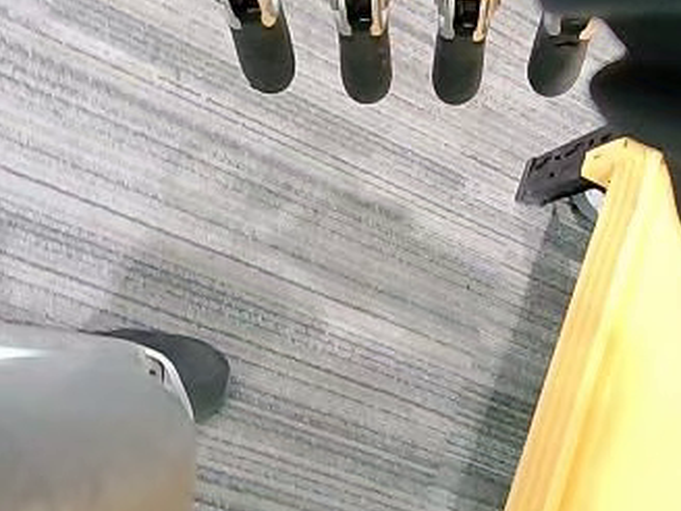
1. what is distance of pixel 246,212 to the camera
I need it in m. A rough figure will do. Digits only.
0.54
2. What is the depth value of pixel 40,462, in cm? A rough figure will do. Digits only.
11
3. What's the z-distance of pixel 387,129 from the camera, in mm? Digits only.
569
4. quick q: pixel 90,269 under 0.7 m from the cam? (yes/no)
Yes
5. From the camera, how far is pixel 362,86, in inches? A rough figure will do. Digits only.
7
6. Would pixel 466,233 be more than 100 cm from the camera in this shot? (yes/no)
No
